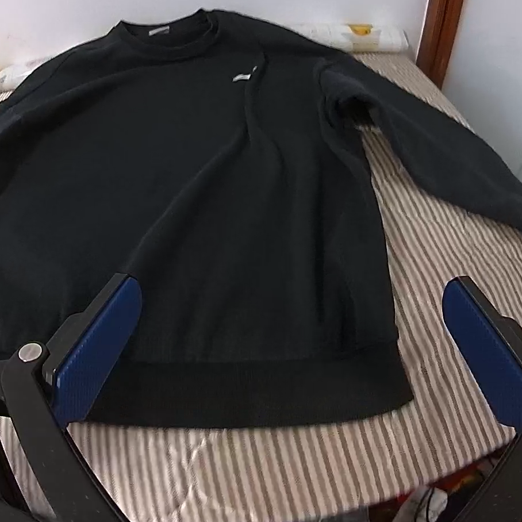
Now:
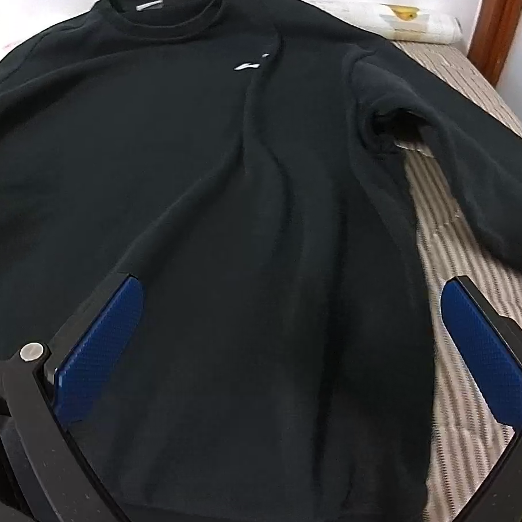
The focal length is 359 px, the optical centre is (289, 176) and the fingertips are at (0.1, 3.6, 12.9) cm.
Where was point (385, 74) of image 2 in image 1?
[347, 79]
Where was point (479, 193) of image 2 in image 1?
[416, 153]
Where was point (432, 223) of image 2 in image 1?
[382, 174]
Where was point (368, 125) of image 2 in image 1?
[335, 116]
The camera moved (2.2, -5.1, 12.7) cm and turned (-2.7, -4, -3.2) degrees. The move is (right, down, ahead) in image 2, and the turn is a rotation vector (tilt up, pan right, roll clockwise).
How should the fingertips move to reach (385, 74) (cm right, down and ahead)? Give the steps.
In image 1: (347, 79)
Lens distortion: too large to triangulate
Depth ≈ 32.7 cm
Right of the camera ≈ 9.3 cm
Down from the camera ≈ -9.8 cm
Offset = (right, down, depth) − fingertips = (9.3, -9.8, 32.7) − (0.1, 3.6, 12.9) = (9.2, -13.4, 19.8) cm
Would the fingertips close on that exact spot? no
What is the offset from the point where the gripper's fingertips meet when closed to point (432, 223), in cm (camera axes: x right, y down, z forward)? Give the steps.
In image 1: (382, 174)
Lens distortion: small
With the camera's turn undone = (382, 174) rotated by (2.7, 4, 3.2) degrees = (410, 163)
Disparity in y = 163 − 223 = -60 px
Pixels from centre = 163 − 176 = -13 px
Depth = (focal length × move down − pixels from centre × move ahead) / disparity = (359 × (-5.1) − (-13) × 12.7) / (-60) = (-1830.9 − (-165.1)) / (-60) = -1665.8 / (-60) = 27.8 cm
Right of the camera ≈ 11.8 cm
Down from the camera ≈ 3.8 cm
Offset = (right, down, depth) − fingertips = (11.8, 3.8, 27.8) − (0.1, 3.6, 12.9) = (11.7, 0.2, 14.9) cm
Would the fingertips close on that exact spot? no
